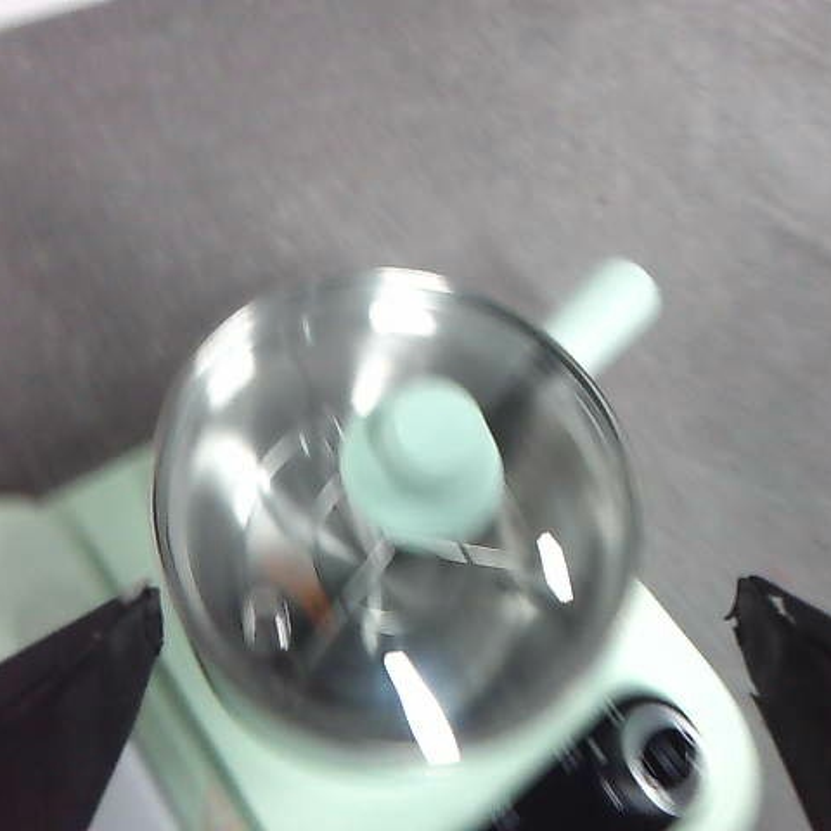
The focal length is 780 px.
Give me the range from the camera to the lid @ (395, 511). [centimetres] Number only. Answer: 22.5
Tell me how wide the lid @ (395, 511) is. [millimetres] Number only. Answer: 156
